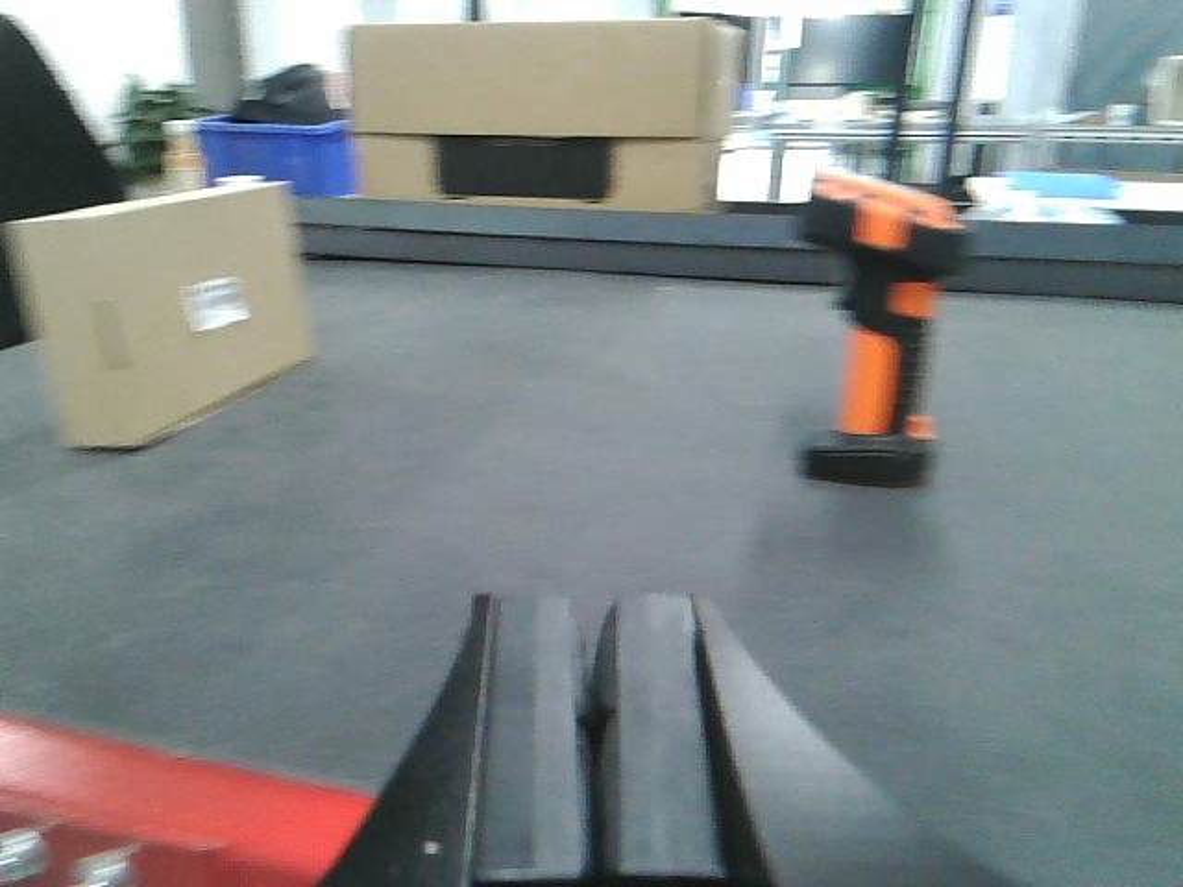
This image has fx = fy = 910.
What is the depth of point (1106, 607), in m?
0.43
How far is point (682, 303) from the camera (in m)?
1.00
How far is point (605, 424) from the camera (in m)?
0.66
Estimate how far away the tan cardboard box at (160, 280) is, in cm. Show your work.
Actual span ≈ 15.9 cm
Endpoints: (145, 200), (187, 423)
Span in the image = sqrt((187 - 145)^2 + (423 - 200)^2) = 227 px
Depth = focal length * actual span / span in the image = 910 * 15.9 / 227 = 63.7 cm
